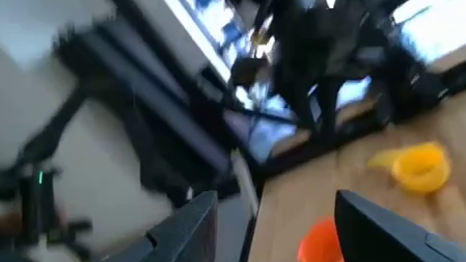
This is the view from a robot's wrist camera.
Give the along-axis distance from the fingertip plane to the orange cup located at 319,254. About 292 mm.
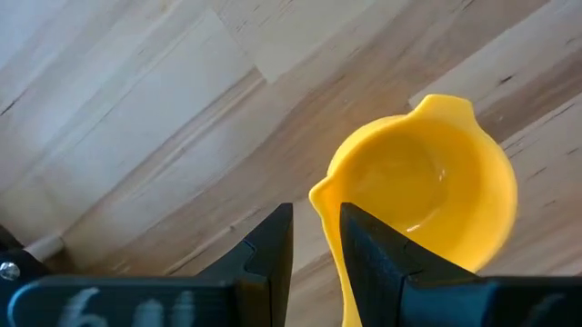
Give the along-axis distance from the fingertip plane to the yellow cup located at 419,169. About 35 mm.
